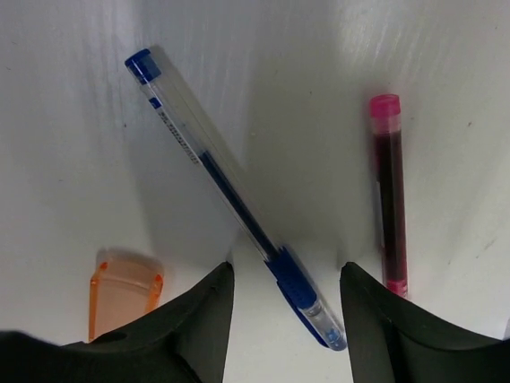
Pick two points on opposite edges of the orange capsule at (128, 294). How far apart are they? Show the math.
True size ~ 2.7 cm
Edge pixels: (89, 293), (160, 296)
Apparent size = sqrt((160 - 89)**2 + (296 - 293)**2) = 71 px
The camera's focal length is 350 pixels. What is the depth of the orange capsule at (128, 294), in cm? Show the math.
Depth = focal length * true size / apparent size = 350 * 2.7 / 71 = 13.3 cm
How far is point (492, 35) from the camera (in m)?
0.108
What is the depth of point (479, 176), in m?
0.133
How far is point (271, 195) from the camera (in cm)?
13.3
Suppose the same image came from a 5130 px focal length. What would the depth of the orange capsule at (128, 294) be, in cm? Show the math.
Depth = focal length * true size / apparent size = 5130 * 2.7 / 71 = 195.1 cm
